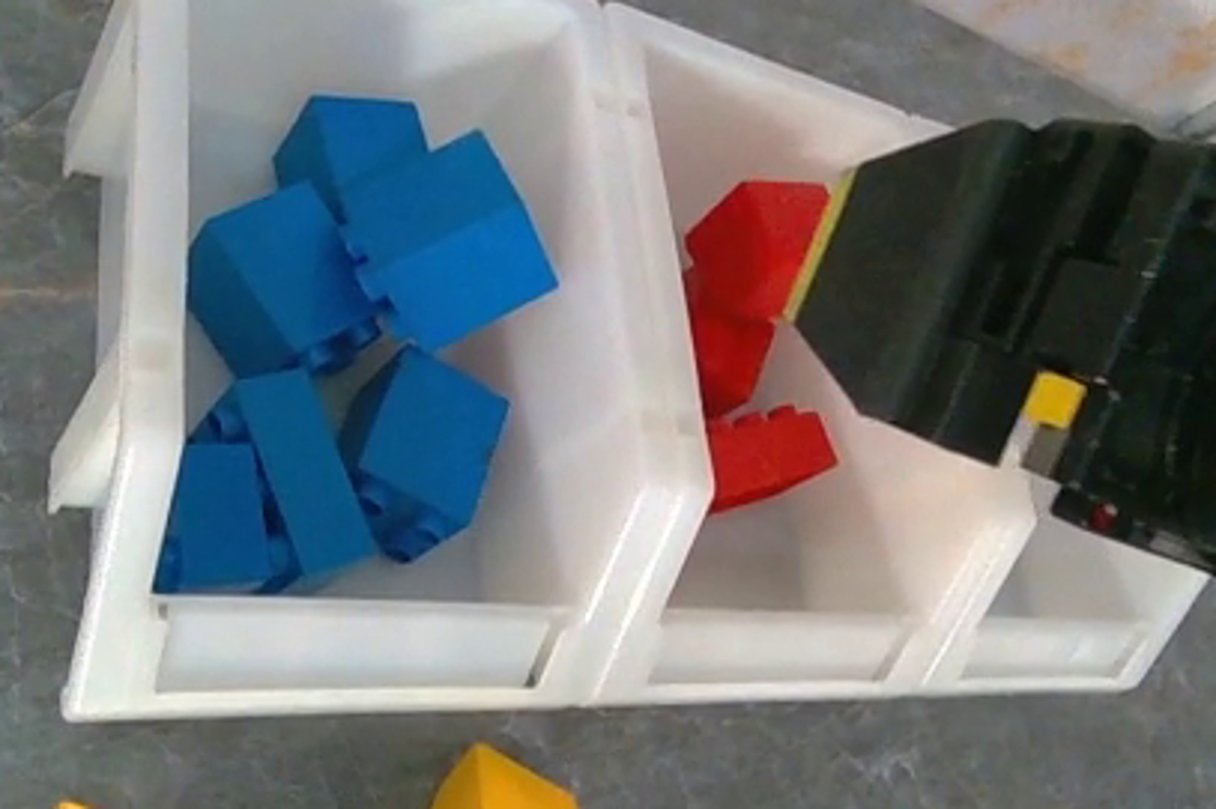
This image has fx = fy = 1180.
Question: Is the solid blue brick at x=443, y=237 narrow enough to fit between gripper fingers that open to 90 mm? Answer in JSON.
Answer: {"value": true}

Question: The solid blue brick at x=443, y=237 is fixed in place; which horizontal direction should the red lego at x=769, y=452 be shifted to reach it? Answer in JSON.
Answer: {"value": "left"}

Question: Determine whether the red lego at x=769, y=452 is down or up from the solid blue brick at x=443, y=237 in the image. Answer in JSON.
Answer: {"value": "down"}

